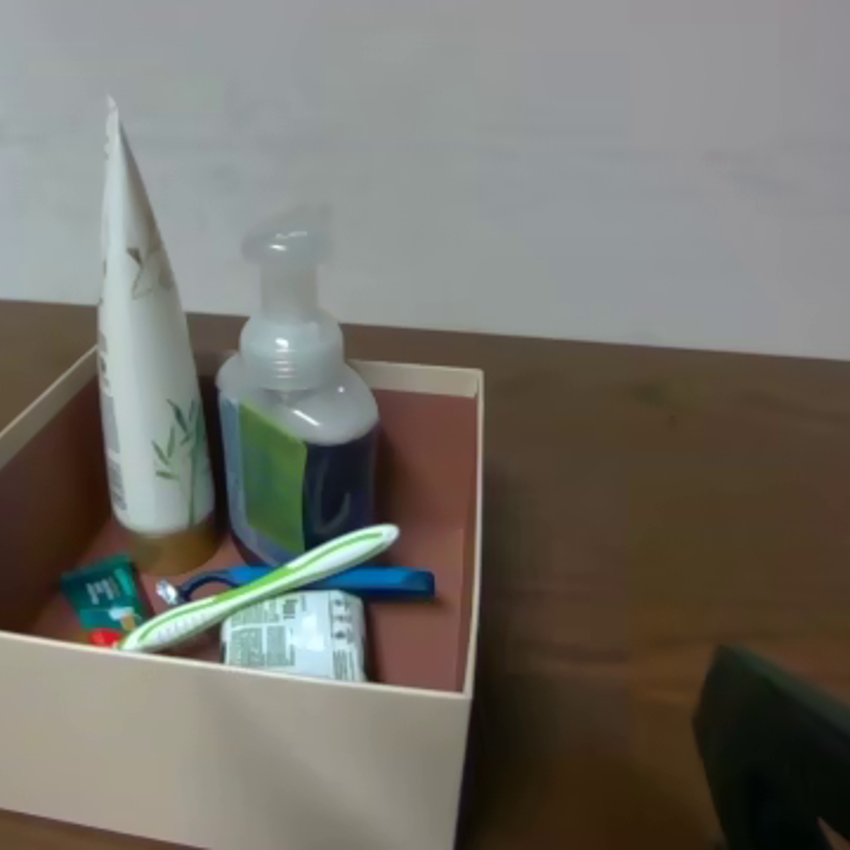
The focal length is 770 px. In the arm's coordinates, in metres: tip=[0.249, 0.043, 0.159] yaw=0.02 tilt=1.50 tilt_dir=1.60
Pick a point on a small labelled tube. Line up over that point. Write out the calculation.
Small labelled tube: pixel (296, 638)
Where the gripper would land: below the image
Offset right in the image ~ -0.017 m
Offset up in the image ~ 0.147 m
Image right, in the arm's axes = (cos(yaw), sin(yaw)) = (cos(0.02), sin(0.02)) = (1.000, 0.020)
Image up, in the arm's axes = (-sin(yaw), cos(yaw)) = (-0.020, 1.000)
Move = offset right * image right + offset up * image up = -0.017 * (1.000, 0.020) + 0.147 * (-0.020, 1.000) = (-0.020, 0.147) m
New position = tip + move = (0.249, 0.043) + (-0.020, 0.147) = (0.229, 0.190) m
Distance to move = sqrt((-0.020)**2 + 0.147**2) = 0.148 m
Lined up to begin with (within 0.02 m)? 0.148 >= 0.02, so no
